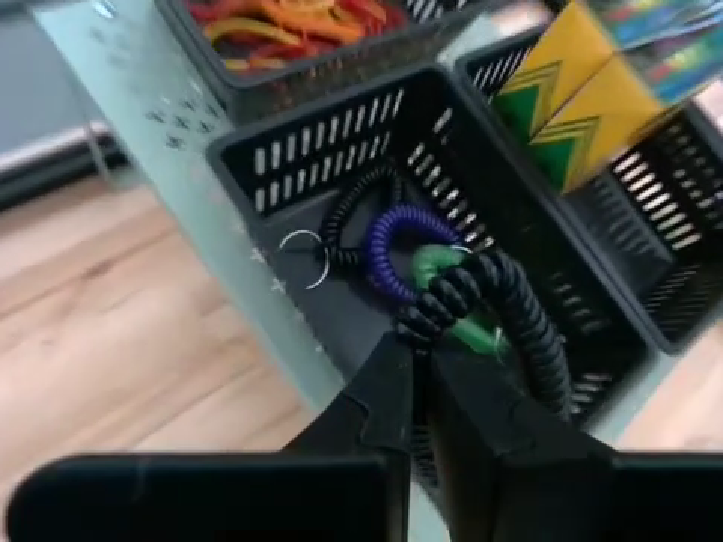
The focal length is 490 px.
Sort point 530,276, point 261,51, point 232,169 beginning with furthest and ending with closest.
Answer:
point 261,51
point 530,276
point 232,169

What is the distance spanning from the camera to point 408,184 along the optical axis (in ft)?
0.838

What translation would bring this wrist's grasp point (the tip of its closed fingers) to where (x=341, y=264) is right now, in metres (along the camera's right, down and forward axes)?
(-0.022, -0.023, 0.119)

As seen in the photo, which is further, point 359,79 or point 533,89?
point 359,79

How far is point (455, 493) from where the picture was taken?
0.076 metres

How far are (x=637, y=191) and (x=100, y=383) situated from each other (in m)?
0.356

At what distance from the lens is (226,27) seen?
247mm

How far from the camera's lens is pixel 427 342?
9.7cm

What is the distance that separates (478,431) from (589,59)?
175mm

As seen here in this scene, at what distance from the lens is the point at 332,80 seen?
0.755 feet

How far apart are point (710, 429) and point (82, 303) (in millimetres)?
532

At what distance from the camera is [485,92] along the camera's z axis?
0.802 ft

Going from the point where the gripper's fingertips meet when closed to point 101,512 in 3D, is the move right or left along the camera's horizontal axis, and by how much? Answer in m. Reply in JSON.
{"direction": "left", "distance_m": 0.032}

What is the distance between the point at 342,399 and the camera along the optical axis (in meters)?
0.074

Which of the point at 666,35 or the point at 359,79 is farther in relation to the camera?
the point at 359,79

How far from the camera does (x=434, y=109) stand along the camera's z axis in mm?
223

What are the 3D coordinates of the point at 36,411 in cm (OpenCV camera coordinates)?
(-20.2, 8.8, 30.5)

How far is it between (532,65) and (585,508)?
205 mm

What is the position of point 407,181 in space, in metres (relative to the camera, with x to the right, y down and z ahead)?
(0.024, -0.047, 0.255)

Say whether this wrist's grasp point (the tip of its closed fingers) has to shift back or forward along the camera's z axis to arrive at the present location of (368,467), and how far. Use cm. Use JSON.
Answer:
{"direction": "back", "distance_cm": 7.4}

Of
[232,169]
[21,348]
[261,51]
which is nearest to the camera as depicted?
[232,169]

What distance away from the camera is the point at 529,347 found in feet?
0.350

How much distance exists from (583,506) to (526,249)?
0.194 metres

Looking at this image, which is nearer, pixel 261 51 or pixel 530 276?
pixel 530 276

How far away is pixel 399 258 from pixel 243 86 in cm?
10.3

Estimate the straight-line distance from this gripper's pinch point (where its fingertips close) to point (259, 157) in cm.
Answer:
12.2

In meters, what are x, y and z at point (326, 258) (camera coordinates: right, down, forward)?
(-0.016, -0.006, 0.228)
